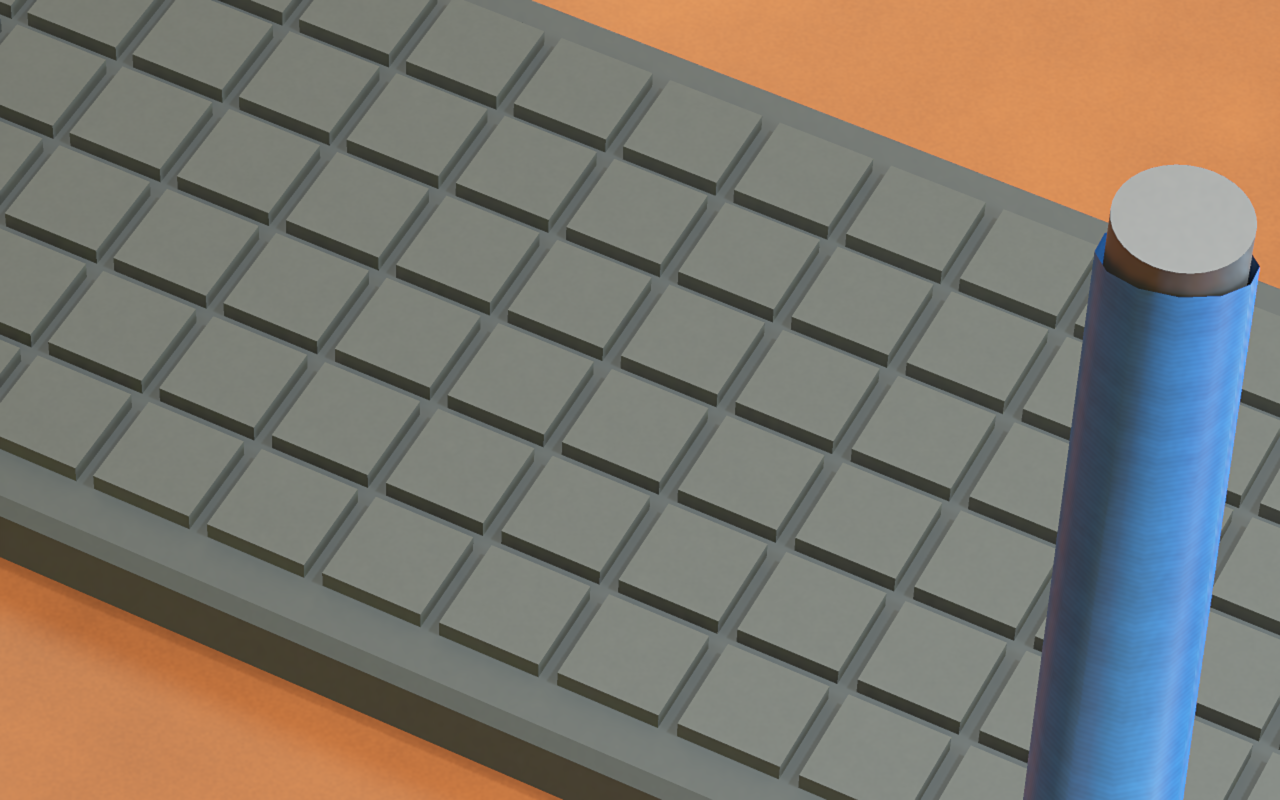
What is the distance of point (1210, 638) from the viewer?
0.77m

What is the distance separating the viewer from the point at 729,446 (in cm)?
78.7

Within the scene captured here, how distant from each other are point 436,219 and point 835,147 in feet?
0.21

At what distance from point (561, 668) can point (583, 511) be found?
0.095 ft

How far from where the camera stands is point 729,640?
76.7cm

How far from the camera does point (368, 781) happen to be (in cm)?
76.7

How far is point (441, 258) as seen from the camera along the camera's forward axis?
0.81 meters

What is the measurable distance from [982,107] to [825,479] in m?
0.09

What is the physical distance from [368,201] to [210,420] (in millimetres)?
47

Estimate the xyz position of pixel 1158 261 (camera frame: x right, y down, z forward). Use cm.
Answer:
(4.3, -1.1, 44.3)

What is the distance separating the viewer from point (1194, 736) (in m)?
0.76

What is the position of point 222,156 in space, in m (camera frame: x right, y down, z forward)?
(-0.064, -0.037, 0.821)

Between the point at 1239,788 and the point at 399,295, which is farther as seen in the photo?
the point at 399,295

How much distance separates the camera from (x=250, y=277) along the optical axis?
2.643 ft

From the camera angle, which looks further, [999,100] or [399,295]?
[999,100]

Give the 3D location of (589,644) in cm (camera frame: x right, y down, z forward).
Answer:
(-0.7, 3.5, 76.2)

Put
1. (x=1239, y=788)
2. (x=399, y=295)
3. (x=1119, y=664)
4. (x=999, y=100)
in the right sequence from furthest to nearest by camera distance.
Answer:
(x=999, y=100)
(x=399, y=295)
(x=1239, y=788)
(x=1119, y=664)

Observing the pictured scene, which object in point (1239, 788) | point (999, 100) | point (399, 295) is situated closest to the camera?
point (1239, 788)

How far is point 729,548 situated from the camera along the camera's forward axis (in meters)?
0.78

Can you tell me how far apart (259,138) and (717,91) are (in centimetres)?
7.2

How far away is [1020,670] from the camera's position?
0.76 metres

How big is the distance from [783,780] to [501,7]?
156mm

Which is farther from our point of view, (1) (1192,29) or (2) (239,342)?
(1) (1192,29)
